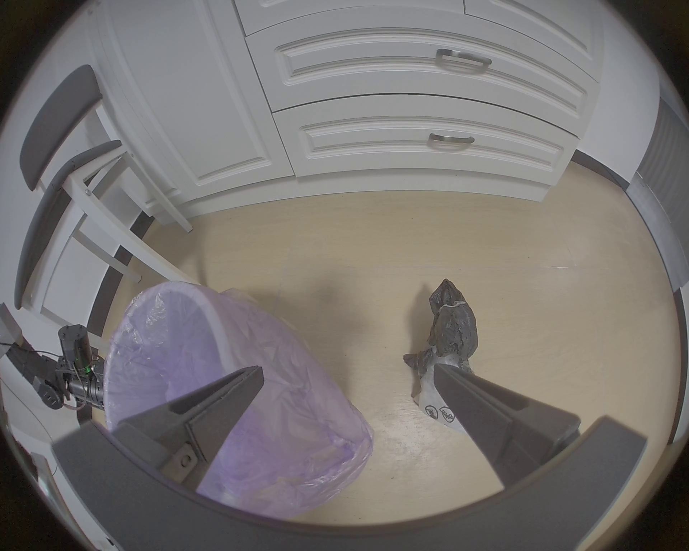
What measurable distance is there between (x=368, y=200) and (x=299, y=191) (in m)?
0.21

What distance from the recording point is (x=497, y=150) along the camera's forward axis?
12.70 inches

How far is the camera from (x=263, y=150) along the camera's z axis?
1.323 feet

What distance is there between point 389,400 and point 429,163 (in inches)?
20.66

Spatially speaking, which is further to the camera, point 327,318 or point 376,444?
point 327,318

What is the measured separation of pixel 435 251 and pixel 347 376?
316mm

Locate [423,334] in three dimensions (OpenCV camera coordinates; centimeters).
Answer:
(14.1, 10.5, 31.2)

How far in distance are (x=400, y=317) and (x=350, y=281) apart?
12.3 cm

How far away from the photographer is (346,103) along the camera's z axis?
0.30 m

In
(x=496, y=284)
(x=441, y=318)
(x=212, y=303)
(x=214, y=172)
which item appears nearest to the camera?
(x=212, y=303)

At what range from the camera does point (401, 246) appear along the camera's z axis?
410mm

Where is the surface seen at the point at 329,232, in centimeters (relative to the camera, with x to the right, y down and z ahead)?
(-4.0, -11.1, 46.3)

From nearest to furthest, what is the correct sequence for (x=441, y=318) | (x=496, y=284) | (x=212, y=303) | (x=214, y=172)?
(x=212, y=303), (x=441, y=318), (x=496, y=284), (x=214, y=172)

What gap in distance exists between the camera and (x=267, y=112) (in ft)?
1.02

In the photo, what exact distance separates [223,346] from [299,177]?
50.7 cm

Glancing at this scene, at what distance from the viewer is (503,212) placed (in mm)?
419

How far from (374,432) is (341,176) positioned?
0.58m

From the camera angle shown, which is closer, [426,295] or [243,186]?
[426,295]

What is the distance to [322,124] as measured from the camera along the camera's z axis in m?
0.34

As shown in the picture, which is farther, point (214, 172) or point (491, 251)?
point (214, 172)

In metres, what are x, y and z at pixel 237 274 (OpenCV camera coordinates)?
(-0.281, -0.004, 0.443)

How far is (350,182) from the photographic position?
0.49m

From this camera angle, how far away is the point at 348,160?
424 millimetres
